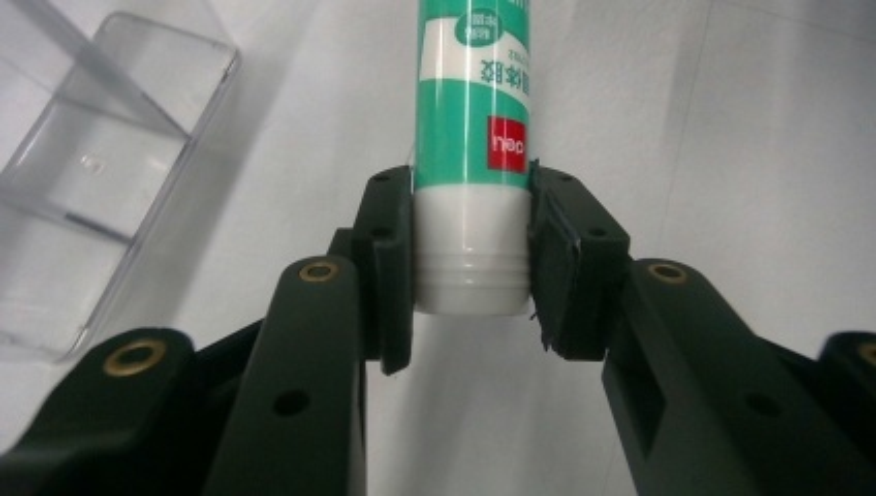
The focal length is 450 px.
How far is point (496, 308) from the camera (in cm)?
8.3
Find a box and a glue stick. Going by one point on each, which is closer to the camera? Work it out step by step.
Box: pixel (83, 187), depth ≈ 15.8 cm
Glue stick: pixel (474, 125), depth ≈ 8.1 cm
Comparison: 8.1 < 15.8
Answer: glue stick
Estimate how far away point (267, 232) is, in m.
0.154
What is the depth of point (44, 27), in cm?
17.2
